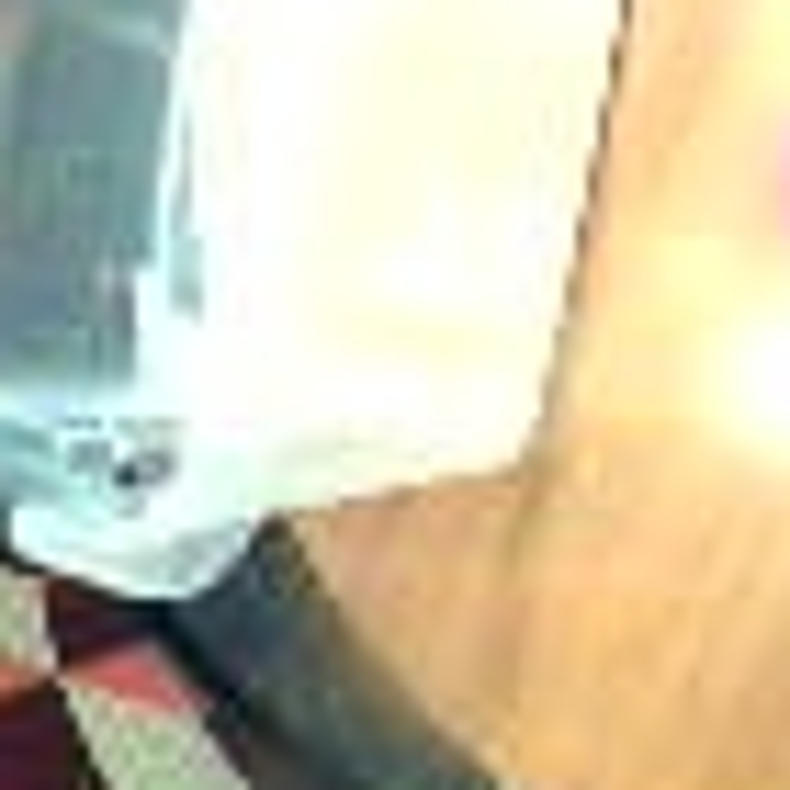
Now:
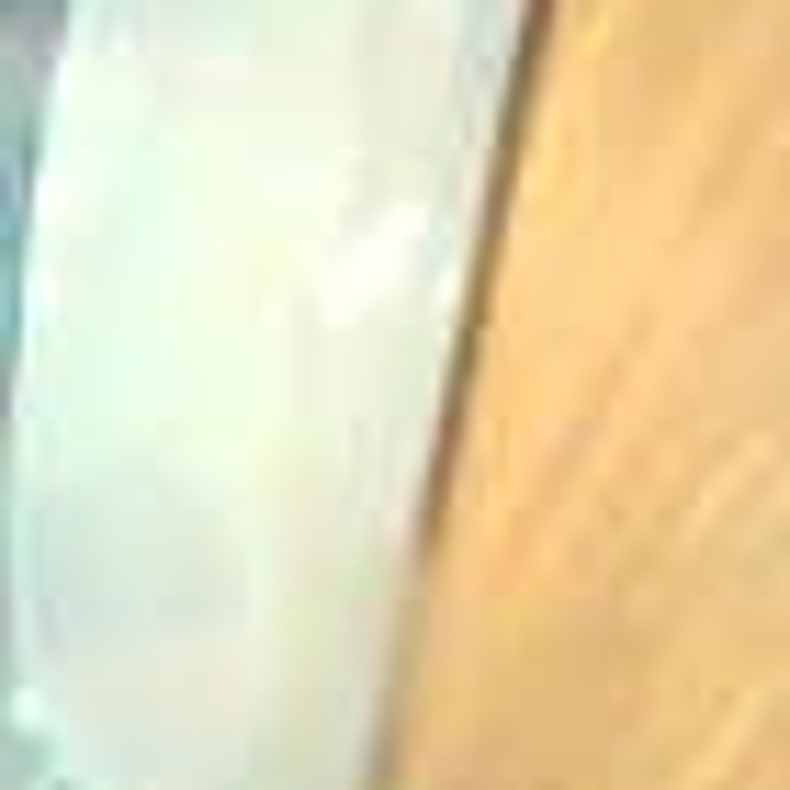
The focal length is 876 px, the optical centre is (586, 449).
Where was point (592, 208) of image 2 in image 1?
out of view
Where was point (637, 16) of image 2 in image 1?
out of view
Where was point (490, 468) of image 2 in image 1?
out of view
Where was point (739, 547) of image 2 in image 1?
out of view
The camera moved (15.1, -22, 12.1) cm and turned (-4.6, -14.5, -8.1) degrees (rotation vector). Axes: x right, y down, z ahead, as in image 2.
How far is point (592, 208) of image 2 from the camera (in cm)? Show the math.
Same point in image 1: out of view, so can't triangulate
Depth by eye ≈ 13.5 cm
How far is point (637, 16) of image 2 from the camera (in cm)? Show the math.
Same point in image 1: out of view, so can't triangulate
Depth by eye ≈ 12.8 cm
